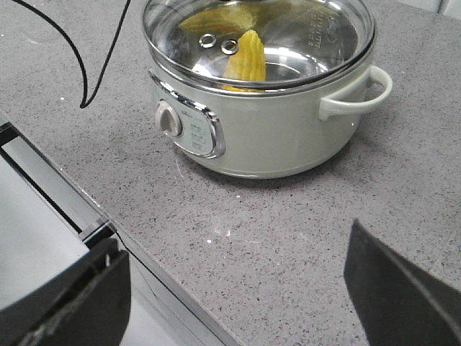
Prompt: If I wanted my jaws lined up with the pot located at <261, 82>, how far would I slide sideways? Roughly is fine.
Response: 24 mm right

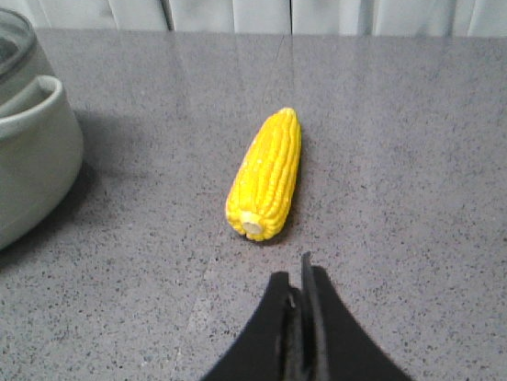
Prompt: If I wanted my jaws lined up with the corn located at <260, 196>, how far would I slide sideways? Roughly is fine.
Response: 29 mm left

